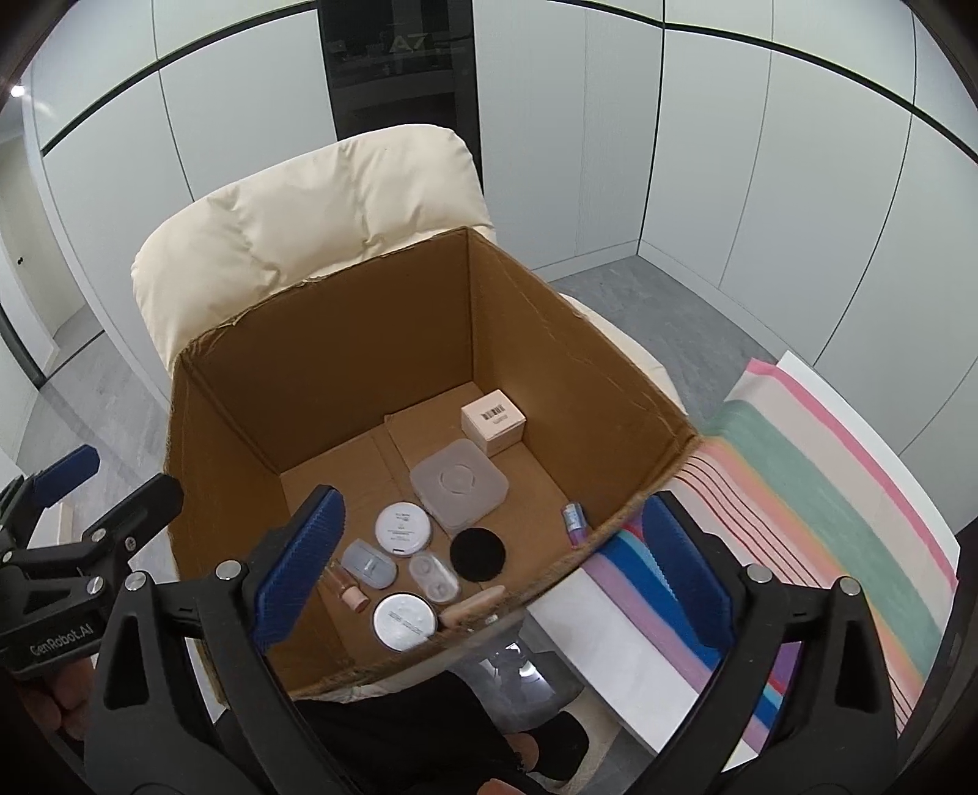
Estimate the box near (494,423)'s real width, not how big it looks in the image. -> 6.3 centimeters
